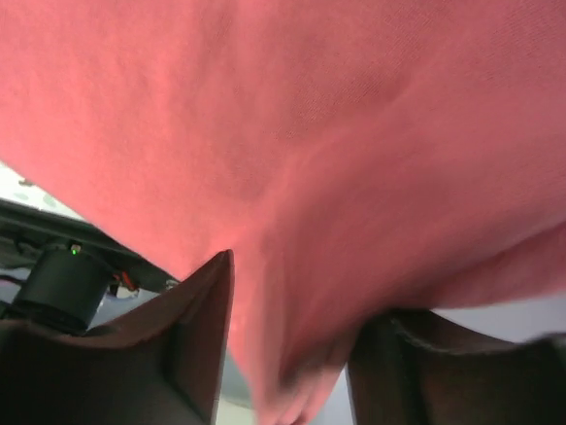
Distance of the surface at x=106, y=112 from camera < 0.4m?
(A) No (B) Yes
(B)

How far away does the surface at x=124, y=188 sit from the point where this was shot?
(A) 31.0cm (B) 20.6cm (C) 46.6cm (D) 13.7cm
(B)

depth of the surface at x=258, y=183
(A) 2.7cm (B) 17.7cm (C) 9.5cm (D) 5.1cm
(B)

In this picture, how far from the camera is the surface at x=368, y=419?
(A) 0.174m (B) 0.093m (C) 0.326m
(B)

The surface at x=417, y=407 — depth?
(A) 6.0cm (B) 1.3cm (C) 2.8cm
(A)

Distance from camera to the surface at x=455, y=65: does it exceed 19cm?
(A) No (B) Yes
(A)

